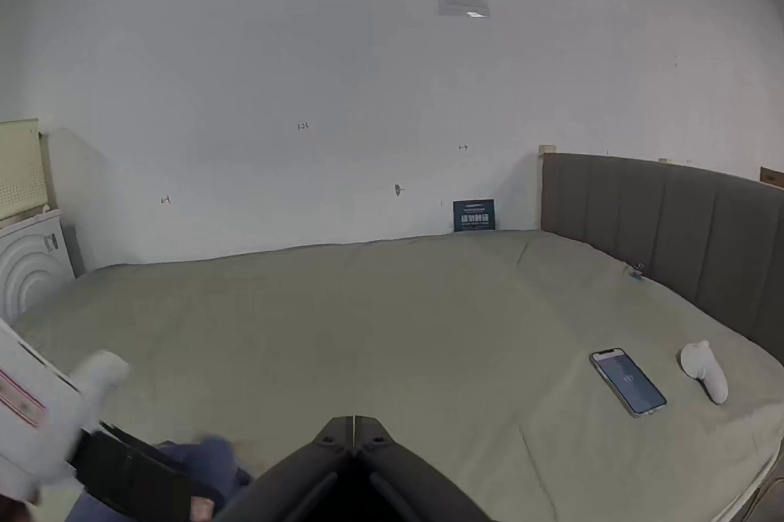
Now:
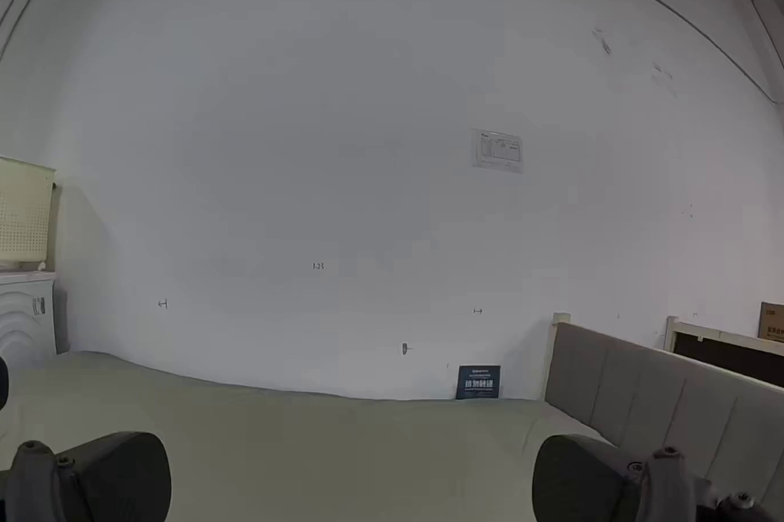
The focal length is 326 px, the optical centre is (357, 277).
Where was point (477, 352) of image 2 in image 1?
[469, 187]
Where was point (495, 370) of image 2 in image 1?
[489, 204]
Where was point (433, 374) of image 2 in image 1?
[428, 211]
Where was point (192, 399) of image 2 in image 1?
[206, 271]
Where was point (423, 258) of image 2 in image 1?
[401, 103]
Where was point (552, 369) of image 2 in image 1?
[543, 199]
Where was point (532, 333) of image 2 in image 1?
[521, 166]
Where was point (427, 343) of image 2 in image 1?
[417, 182]
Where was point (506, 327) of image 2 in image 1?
[492, 161]
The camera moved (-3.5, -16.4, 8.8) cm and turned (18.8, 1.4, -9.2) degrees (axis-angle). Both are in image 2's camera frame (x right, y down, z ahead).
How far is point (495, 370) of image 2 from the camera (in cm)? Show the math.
Match in image 1: (489, 204)
Lens distortion: too large to triangulate
Depth by eye ≈ 119.4 cm
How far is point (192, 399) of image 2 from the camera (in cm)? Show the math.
Match in image 1: (206, 271)
Lens distortion: too large to triangulate
Depth by eye ≈ 93.8 cm
